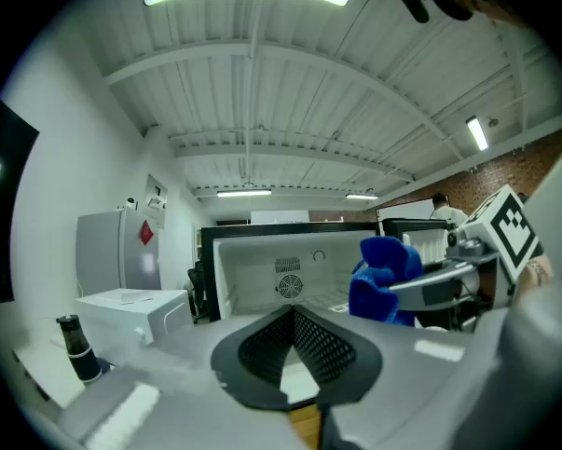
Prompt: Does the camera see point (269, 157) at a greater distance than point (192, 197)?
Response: No

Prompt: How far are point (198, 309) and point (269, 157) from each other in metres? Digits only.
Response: 3.25

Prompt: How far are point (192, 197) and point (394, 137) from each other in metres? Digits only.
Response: 4.52

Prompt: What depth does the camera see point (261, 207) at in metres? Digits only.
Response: 4.01

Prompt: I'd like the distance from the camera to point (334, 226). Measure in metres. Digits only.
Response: 0.30

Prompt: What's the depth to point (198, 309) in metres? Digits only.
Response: 2.27

